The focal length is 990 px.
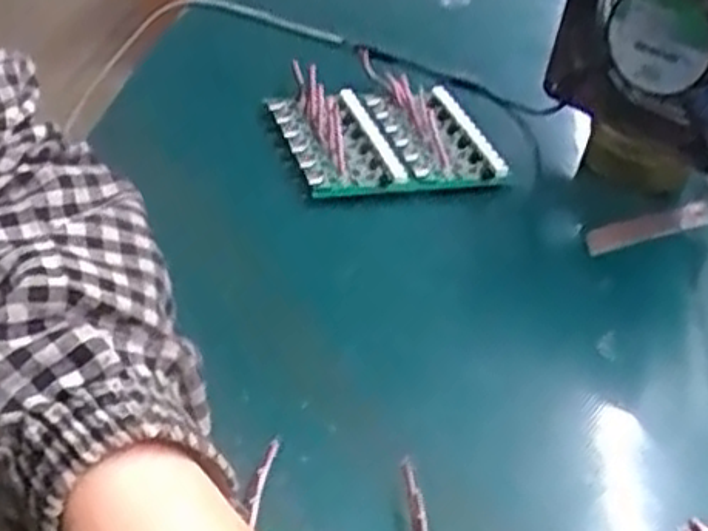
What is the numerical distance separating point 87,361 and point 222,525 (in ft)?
0.21

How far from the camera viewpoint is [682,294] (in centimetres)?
54.9

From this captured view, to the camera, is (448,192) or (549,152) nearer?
(448,192)

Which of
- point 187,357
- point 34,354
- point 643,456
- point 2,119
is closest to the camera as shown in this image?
point 34,354

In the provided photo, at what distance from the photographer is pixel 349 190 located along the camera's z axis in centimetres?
54.6

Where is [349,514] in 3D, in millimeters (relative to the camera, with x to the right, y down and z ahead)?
(-2, 95, 381)

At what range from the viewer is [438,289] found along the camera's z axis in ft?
1.79

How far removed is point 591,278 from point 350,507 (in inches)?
9.38

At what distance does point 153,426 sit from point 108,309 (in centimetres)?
6.5

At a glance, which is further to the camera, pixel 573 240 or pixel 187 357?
pixel 573 240

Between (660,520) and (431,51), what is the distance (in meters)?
0.41

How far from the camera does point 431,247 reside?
0.55m

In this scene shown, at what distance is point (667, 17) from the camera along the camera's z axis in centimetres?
54.0

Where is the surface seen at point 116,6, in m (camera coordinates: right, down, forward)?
(-0.469, -0.511, 1.945)

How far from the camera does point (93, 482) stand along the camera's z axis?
263 millimetres

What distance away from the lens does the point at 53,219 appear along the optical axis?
372 mm

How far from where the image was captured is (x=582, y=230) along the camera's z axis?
1.907 ft

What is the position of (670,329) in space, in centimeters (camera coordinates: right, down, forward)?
(16.8, 3.4, 53.8)

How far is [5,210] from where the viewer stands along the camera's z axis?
367 mm

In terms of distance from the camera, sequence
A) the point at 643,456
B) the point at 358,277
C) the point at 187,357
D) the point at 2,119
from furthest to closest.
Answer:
1. the point at 643,456
2. the point at 358,277
3. the point at 2,119
4. the point at 187,357

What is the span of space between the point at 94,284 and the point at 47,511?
0.09 metres

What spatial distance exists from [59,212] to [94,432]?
0.13 m
